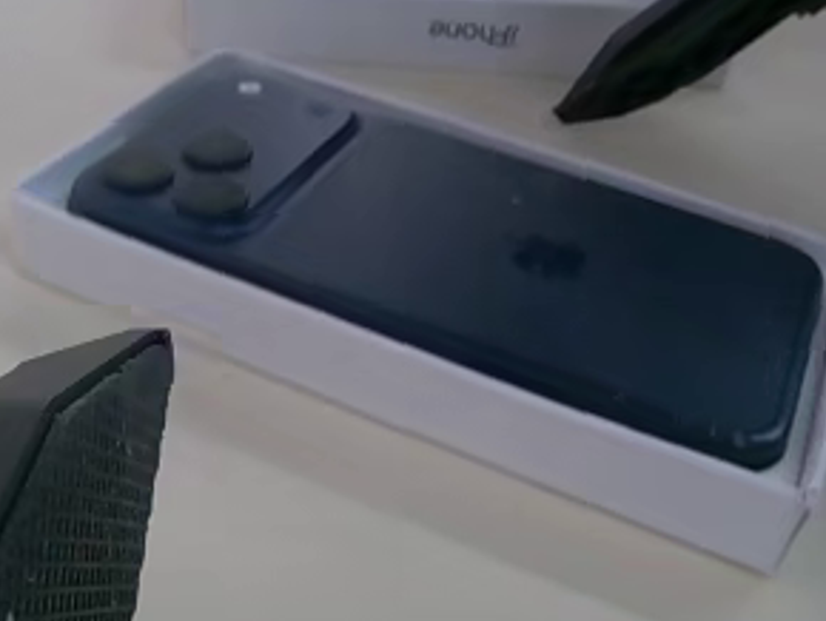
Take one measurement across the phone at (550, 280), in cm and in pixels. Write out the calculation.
Actual size ~ 15.4 cm
Edges: (132, 135), (807, 370)
Size in the image = sqrt((807 - 132)**2 + (370 - 135)**2) = 715 px
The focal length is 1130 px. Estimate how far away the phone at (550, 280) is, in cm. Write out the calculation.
Distance from the camera = focal length * actual size / size in the image = 1130 * 15.4 / 715 = 24.3 cm
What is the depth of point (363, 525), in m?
0.21
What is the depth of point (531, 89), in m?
0.36
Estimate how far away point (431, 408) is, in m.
0.21
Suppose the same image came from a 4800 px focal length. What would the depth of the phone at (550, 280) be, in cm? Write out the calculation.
Distance from the camera = focal length * actual size / size in the image = 4800 * 15.4 / 715 = 103.4 cm
